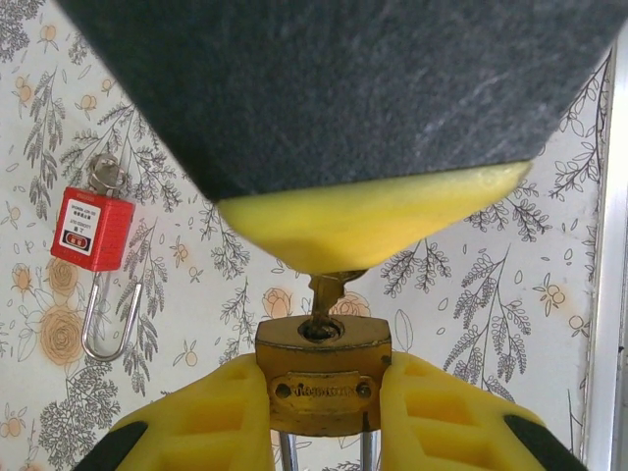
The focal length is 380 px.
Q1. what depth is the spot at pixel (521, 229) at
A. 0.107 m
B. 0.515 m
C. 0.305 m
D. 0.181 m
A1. D

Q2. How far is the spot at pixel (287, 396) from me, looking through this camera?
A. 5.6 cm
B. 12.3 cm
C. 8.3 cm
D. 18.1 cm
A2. C

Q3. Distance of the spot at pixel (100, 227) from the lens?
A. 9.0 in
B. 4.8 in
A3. A

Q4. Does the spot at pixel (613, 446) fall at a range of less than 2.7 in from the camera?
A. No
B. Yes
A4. A

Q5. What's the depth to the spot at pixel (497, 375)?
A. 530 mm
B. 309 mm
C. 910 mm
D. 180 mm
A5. D

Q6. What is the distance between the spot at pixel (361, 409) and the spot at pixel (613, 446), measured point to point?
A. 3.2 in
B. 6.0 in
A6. B

